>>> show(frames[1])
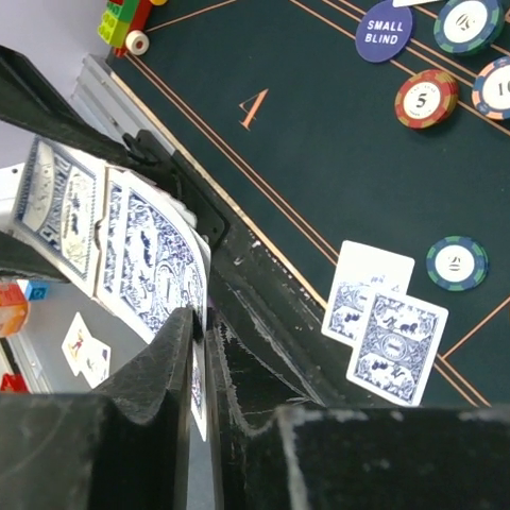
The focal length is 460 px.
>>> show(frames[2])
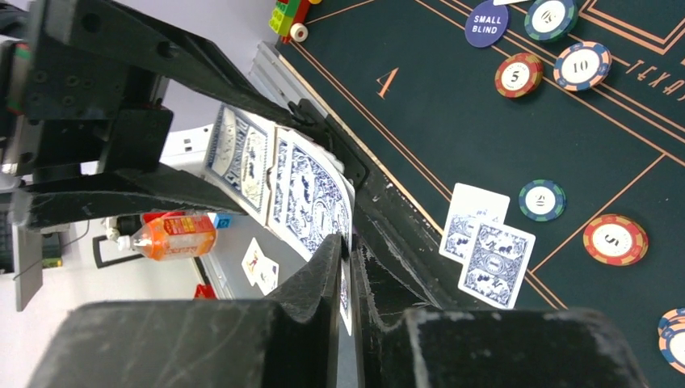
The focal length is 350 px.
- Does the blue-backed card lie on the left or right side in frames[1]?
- Right
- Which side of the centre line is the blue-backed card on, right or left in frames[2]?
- Right
